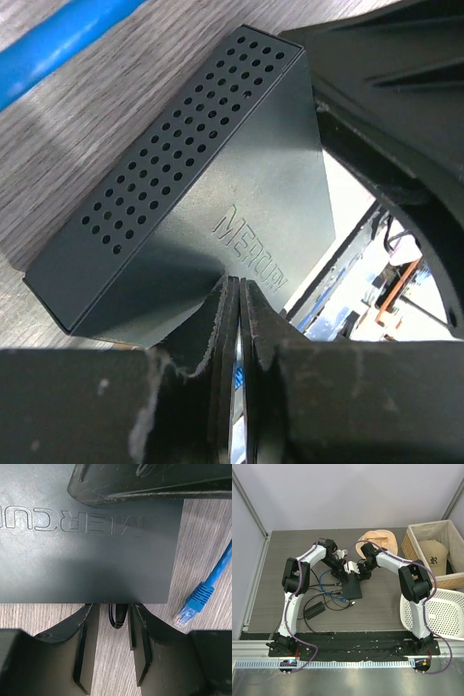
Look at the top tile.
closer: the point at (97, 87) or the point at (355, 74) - The point at (97, 87)
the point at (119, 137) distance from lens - 11 centimetres
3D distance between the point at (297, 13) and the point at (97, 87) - 9 centimetres
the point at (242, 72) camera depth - 10 centimetres
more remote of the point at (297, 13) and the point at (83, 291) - The point at (297, 13)
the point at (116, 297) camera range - 10 centimetres
